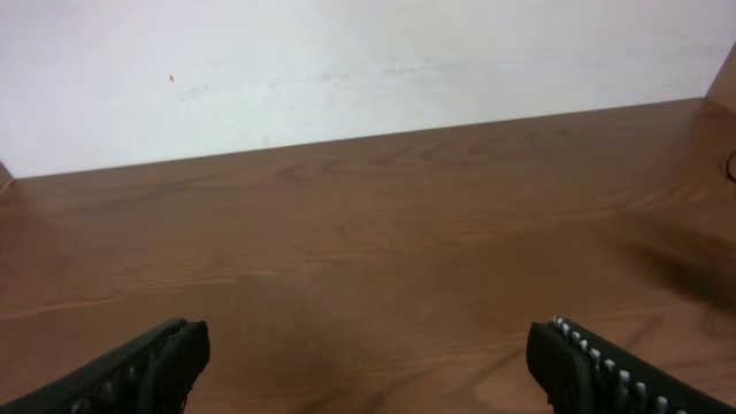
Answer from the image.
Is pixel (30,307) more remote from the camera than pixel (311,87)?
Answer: No
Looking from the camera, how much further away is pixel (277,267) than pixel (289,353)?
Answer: Just about 10.3 cm.
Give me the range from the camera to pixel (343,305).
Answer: Close to 50.1 cm.
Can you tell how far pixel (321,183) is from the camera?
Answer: Depth: 70.7 cm.
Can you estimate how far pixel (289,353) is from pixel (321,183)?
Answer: Somewhere around 34.0 cm.
